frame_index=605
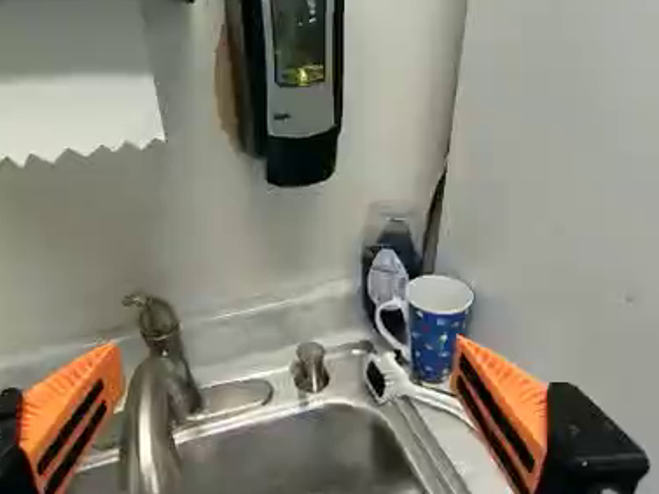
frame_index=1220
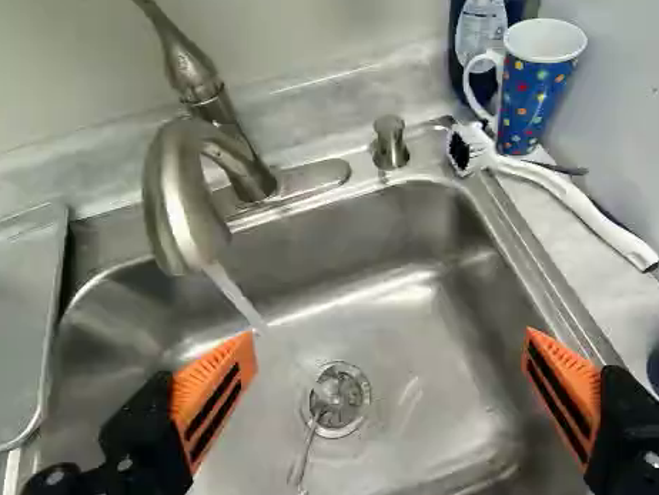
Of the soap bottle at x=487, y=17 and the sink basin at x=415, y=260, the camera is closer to the soap bottle.
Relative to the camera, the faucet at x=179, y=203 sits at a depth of 240mm.
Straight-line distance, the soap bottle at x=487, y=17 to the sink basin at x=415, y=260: 356mm.
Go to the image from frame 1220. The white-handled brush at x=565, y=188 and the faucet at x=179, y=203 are 410mm apart.
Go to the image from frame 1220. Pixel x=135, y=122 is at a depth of 492mm.
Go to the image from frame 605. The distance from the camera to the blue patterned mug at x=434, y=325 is 565mm.
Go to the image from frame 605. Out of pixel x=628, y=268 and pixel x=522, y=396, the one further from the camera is pixel x=628, y=268.
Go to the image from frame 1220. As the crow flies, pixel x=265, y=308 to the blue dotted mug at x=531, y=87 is 504mm.
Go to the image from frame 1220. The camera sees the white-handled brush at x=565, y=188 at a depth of 376mm.
